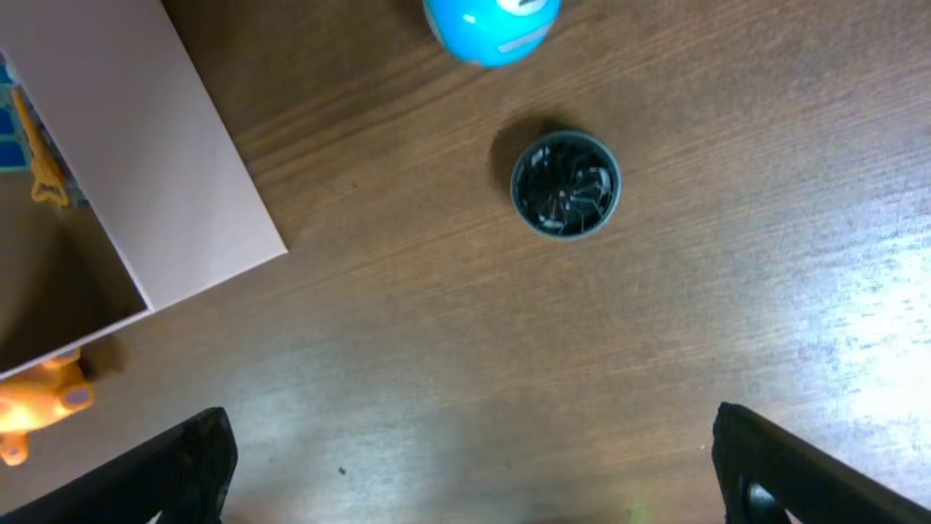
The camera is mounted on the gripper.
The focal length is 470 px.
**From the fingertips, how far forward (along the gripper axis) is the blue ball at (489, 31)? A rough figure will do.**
14cm

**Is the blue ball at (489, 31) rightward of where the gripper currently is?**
Yep

